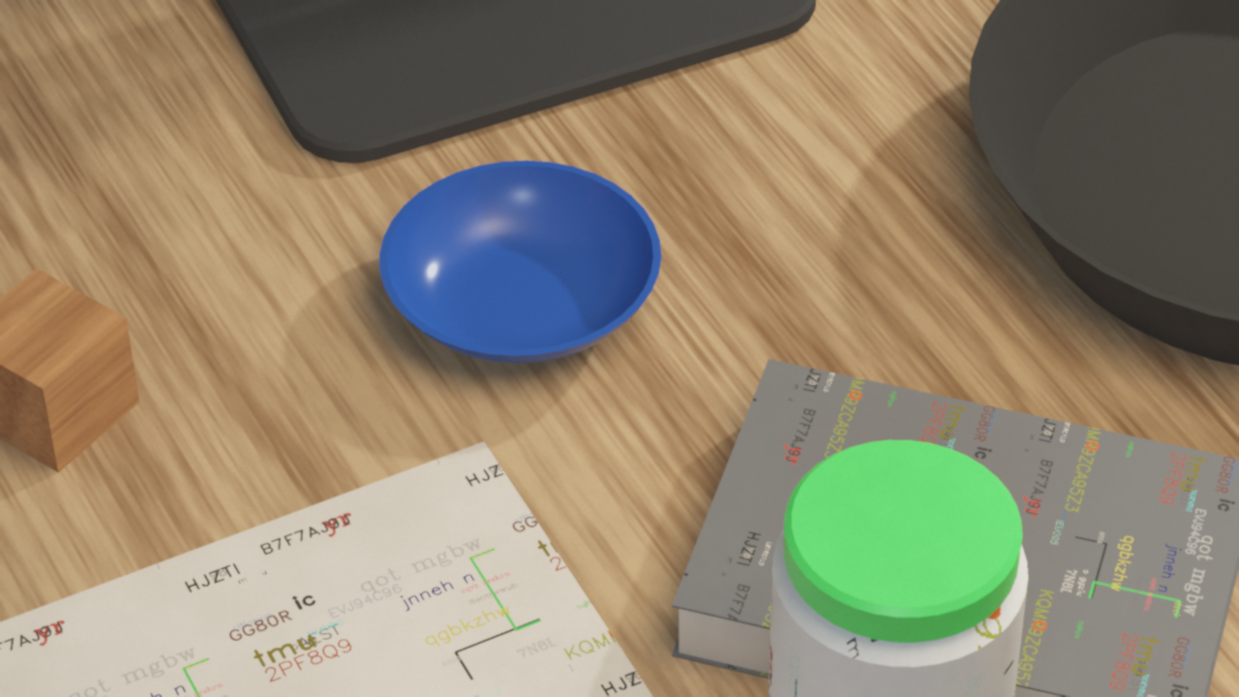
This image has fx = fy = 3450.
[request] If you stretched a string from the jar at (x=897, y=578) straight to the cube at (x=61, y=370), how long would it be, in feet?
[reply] Roughly 1.1 feet.
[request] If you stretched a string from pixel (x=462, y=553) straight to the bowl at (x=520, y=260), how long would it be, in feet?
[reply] Roughly 0.5 feet.
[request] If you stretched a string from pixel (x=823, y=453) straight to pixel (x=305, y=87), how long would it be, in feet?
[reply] Roughly 0.9 feet.
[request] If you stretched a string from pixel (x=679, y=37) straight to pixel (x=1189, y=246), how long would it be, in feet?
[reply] Roughly 0.7 feet.
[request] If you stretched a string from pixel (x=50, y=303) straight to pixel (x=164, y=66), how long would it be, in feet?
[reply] Roughly 0.6 feet.
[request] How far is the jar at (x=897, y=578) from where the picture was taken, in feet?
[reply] Roughly 3.2 feet.
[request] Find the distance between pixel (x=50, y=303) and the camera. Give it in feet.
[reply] Roughly 3.9 feet.
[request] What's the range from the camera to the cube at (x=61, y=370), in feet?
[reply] Roughly 3.9 feet.
